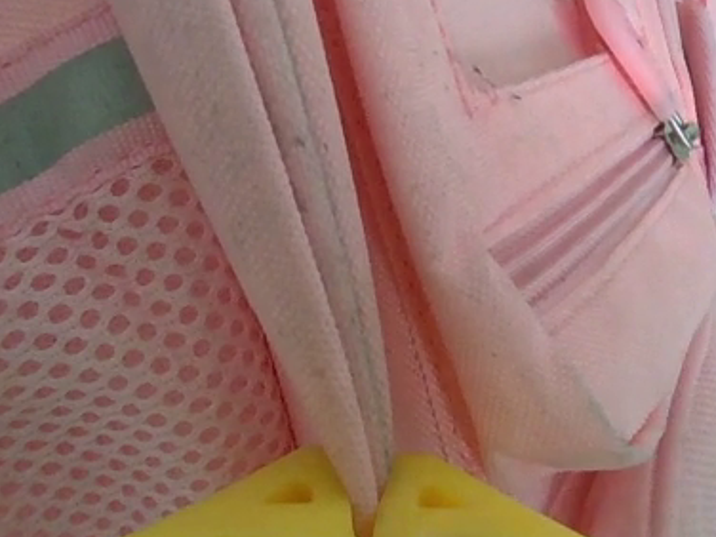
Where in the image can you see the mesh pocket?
(0, 406)

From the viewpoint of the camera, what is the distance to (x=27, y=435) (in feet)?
0.314

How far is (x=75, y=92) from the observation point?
86mm

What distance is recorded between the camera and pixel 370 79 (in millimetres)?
95

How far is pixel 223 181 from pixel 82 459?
47 millimetres

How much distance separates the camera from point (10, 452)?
0.315ft

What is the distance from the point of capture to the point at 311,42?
78mm

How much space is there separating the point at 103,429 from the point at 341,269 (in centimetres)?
4.1

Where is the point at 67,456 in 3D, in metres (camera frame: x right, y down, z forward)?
(-0.038, 0.025, 0.098)

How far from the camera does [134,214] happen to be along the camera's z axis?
9.0 centimetres

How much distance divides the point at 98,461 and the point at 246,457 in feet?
0.065

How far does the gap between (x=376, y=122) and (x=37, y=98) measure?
0.041 metres

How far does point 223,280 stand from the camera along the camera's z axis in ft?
0.311

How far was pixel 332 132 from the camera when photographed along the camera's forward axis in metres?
0.080

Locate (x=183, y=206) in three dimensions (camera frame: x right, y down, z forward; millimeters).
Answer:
(-21, -8, 91)
